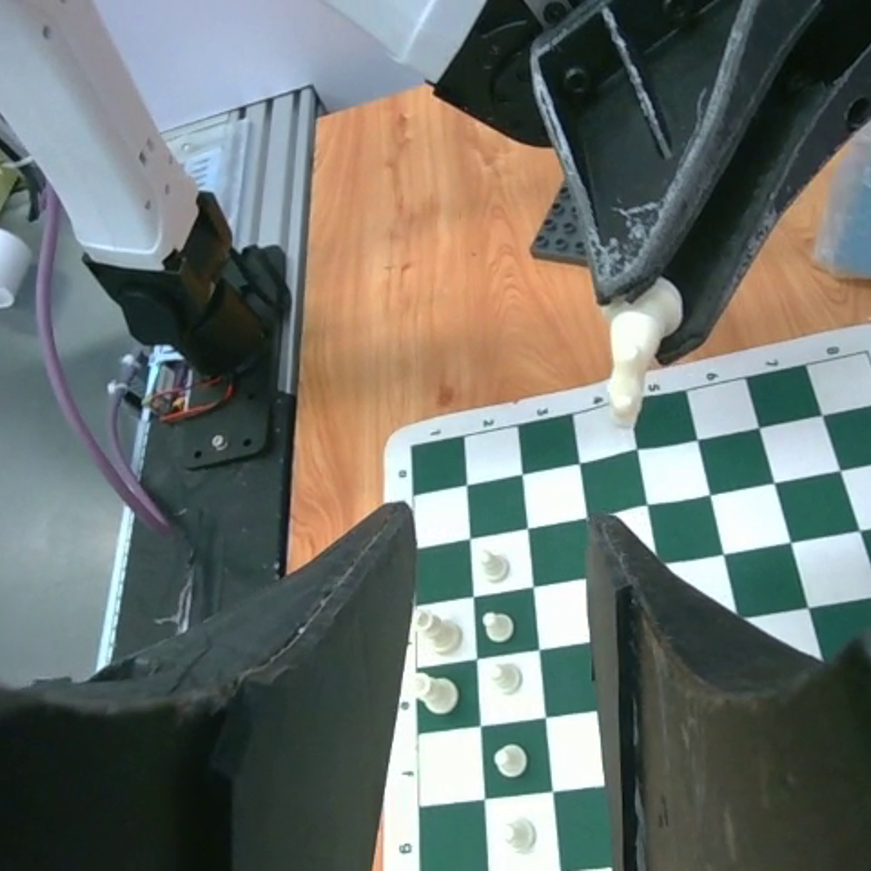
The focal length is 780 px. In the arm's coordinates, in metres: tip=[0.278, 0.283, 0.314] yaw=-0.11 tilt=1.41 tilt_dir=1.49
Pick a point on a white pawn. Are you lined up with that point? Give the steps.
White pawn: at (438, 630)
Going straight down, the gripper lands at: (647, 749)
Gap right in the image ≈ -0.114 m
Gap up in the image ≈ 0.068 m
Image right, in the arm's axes = (cos(yaw), sin(yaw)) = (cos(-0.11), sin(-0.11)) = (0.994, -0.110)
Image up, in the arm's axes = (-sin(yaw), cos(yaw)) = (0.110, 0.994)
Move = gap right · image right + gap up · image up = -0.114 · (0.994, -0.110) + 0.068 · (0.110, 0.994) = (-0.106, 0.080) m
New position = tip + move = (0.278, 0.283) + (-0.106, 0.080) = (0.172, 0.363) m
Distance to move = √((-0.106)² + 0.080²) = 0.133 m
Lined up (within 0.02 m)? 0.133 ≥ 0.02, so no
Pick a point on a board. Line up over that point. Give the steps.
Board: at (779, 479)
Going straight down, the gripper lands at: (647, 749)
Gap right in the image ≈ 0.088 m
Gap up in the image ≈ 0.143 m
Image right, in the arm's axes = (cos(yaw), sin(yaw)) = (cos(-0.11), sin(-0.11)) = (0.994, -0.110)
Image up, in the arm's axes = (-sin(yaw), cos(yaw)) = (0.110, 0.994)
Move = gap right · image right + gap up · image up = 0.088 · (0.994, -0.110) + 0.143 · (0.110, 0.994) = (0.103, 0.132) m
New position = tip + move = (0.278, 0.283) + (0.103, 0.132) = (0.381, 0.415) m
Distance to move = √(0.103² + 0.132²) = 0.167 m
Lined up already (within 0.02 m)? 0.167 ≥ 0.02, so no
